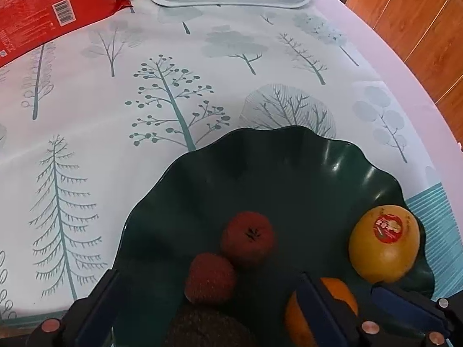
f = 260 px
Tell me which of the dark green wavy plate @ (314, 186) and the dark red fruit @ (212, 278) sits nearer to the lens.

The dark red fruit

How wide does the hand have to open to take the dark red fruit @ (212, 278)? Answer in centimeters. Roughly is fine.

Around 3 cm

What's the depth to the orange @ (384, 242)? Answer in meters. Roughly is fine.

Around 0.13 m

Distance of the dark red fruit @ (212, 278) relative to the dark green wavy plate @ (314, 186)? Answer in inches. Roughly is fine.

Around 4 in

